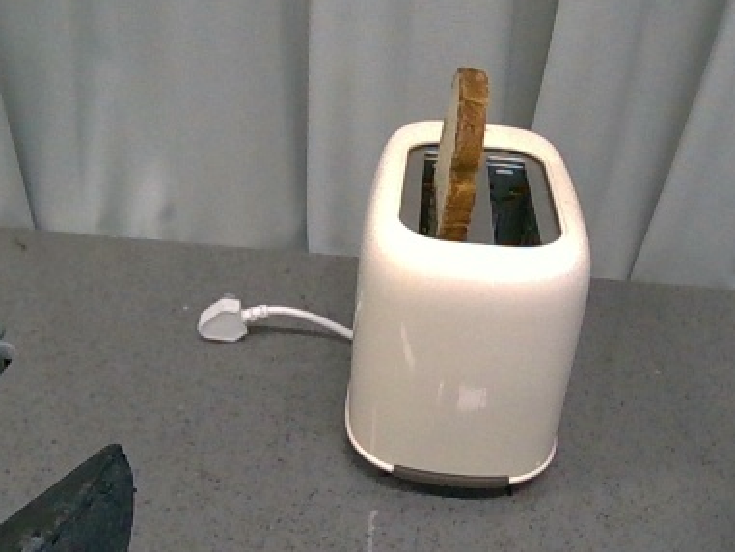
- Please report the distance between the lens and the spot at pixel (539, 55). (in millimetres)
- 643 millimetres
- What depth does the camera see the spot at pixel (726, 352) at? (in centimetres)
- 62.7 centimetres
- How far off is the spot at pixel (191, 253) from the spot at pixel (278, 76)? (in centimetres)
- 18.3 centimetres
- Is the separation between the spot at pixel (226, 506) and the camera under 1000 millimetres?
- Yes
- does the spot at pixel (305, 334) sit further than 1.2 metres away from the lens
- No
